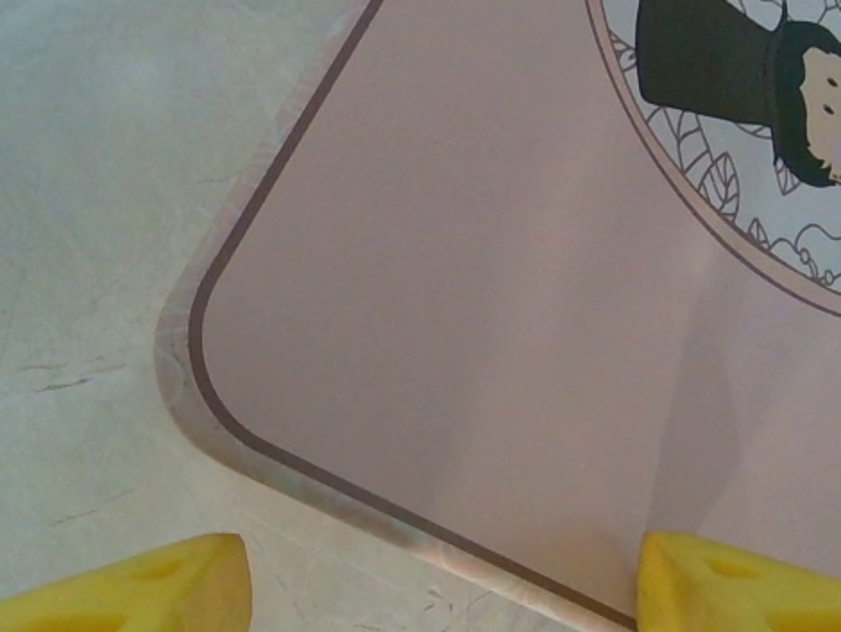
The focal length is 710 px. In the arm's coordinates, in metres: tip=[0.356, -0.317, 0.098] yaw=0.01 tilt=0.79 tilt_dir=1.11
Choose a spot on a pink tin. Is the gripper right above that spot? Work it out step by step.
Pink tin: pixel (553, 323)
Going straight down, the gripper lands at: (436, 571)
Gap right in the picture ≈ 0.021 m
Gap up in the picture ≈ 0.036 m
Picture right, in the arm's axes = (cos(yaw), sin(yaw)) = (cos(0.01), sin(0.01)) = (1.000, 0.010)
Picture up, in the arm's axes = (-sin(yaw), cos(yaw)) = (-0.010, 1.000)
Move = gap right · picture right + gap up · picture up = 0.021 · (1.000, 0.010) + 0.036 · (-0.010, 1.000) = (0.021, 0.036) m
Target = tip + move = (0.356, -0.317) + (0.021, 0.036) = (0.377, -0.281) m
Distance to move = √(0.021² + 0.036²) = 0.042 m
Lined up (within 0.02 m)? 0.042 ≥ 0.02, so no
